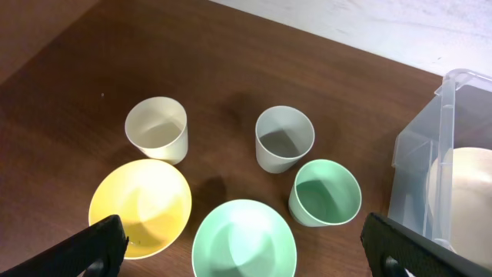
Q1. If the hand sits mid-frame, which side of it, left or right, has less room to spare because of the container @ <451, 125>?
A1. right

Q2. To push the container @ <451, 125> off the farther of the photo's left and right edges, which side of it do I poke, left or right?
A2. right

